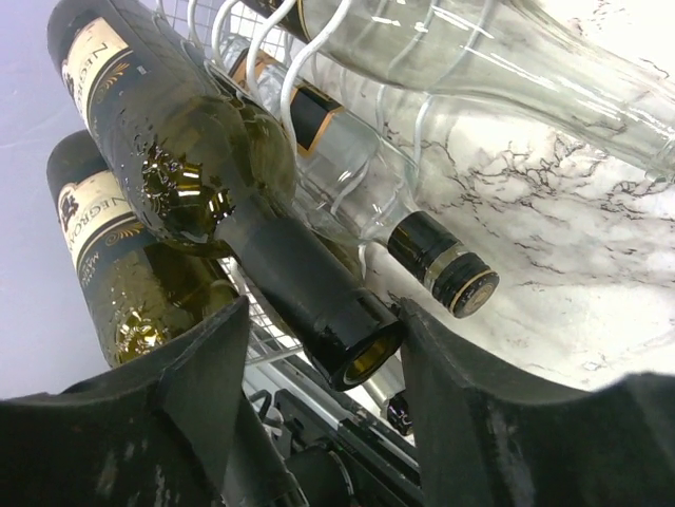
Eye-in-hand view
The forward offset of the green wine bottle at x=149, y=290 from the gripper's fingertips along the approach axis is 3.9 centimetres.
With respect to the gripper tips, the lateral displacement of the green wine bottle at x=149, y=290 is 9.0 centimetres to the left.
